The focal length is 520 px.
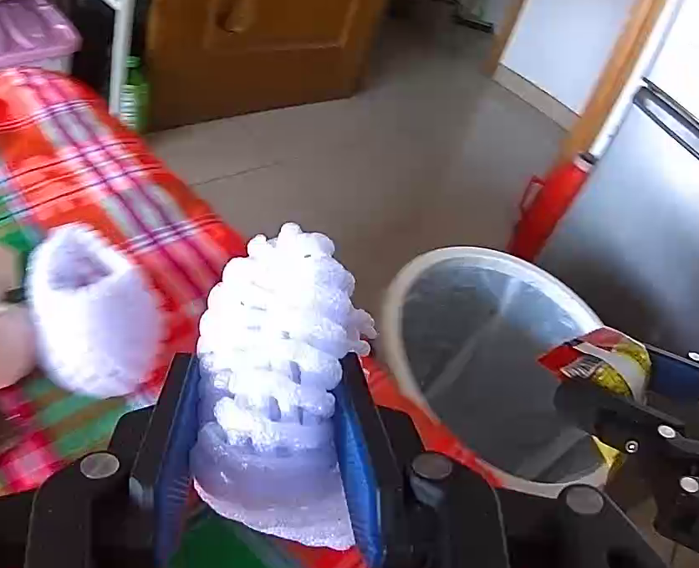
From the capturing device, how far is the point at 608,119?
44.27 inches

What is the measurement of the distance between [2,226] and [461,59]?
8.707 feet

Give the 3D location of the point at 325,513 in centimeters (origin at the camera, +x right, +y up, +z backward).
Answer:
(-0.4, -4.9, -10.2)

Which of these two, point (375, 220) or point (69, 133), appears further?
point (375, 220)

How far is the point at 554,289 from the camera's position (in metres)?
0.472

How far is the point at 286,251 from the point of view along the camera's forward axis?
0.120 meters

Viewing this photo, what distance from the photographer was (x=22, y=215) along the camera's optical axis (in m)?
0.262

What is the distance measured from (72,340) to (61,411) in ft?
0.141

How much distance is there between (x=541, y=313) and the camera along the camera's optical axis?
483 millimetres

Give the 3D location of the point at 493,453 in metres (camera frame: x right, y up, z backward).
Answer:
(0.156, -0.180, -0.510)

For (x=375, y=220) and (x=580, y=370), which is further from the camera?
(x=375, y=220)

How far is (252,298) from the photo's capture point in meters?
0.110

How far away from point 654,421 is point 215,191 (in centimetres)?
110.6

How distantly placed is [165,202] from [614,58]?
1.189 meters

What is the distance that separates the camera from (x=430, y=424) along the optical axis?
267 mm

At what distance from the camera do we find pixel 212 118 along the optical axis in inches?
52.28

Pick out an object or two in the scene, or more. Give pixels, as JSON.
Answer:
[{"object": "white foam net sleeve", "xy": [278, 319]}]

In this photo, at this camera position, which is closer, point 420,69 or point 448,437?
point 448,437
